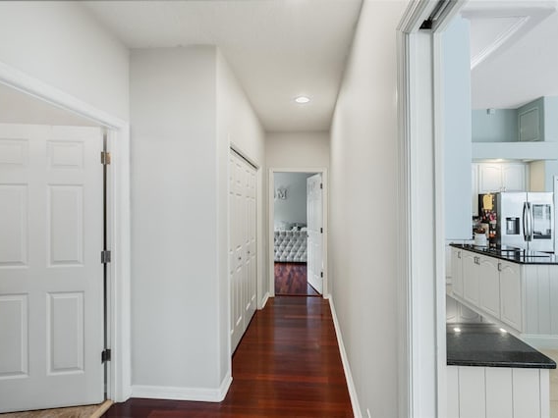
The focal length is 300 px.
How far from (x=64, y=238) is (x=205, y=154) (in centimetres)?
94

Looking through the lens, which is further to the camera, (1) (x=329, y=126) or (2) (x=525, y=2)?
(1) (x=329, y=126)

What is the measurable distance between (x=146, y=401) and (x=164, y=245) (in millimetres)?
1023

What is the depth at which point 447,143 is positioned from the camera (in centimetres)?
97

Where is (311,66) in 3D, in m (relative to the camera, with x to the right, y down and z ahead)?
(0.26, -1.10, 2.31)

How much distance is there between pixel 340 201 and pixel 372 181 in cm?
149

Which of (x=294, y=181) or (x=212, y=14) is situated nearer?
(x=212, y=14)

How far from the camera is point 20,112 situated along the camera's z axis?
3.50 feet

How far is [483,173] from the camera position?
201 inches

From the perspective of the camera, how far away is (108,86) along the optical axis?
153 cm

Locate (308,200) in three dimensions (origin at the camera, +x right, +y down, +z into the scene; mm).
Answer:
(503, -139, 4973)

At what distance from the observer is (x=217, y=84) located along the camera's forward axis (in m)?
2.01

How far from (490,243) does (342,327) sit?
10.6 feet

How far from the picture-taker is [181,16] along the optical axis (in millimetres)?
1423

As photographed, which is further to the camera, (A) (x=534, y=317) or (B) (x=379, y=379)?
(A) (x=534, y=317)

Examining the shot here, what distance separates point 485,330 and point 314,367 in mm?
1463

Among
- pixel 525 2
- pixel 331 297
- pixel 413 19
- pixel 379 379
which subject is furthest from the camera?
pixel 331 297

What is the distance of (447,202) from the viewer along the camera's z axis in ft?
3.19

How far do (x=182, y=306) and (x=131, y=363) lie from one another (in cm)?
52

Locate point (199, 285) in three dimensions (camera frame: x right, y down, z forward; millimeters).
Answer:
(-511, 495, 1987)

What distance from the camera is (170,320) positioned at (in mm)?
1999

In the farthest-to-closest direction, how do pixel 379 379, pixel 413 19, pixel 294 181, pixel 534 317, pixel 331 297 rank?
pixel 294 181
pixel 331 297
pixel 534 317
pixel 379 379
pixel 413 19

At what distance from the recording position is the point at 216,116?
199 centimetres
